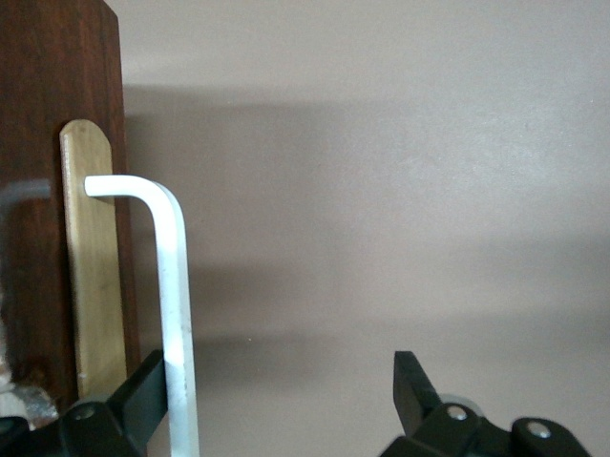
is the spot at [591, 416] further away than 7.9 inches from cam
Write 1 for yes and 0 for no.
1
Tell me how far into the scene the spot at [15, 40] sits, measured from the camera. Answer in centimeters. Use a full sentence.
The estimated depth of the spot at [15, 40] from the camera is 12.4 centimeters.
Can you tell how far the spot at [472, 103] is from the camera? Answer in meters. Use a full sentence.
The distance from the camera to the spot at [472, 103] is 0.271 meters.
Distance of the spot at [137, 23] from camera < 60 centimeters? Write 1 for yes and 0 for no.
1
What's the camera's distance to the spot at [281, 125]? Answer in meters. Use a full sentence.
The spot at [281, 125] sits 0.278 meters from the camera.
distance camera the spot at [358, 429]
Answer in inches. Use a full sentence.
Along the camera's viewing axis, the spot at [358, 429] is 11.1 inches out.
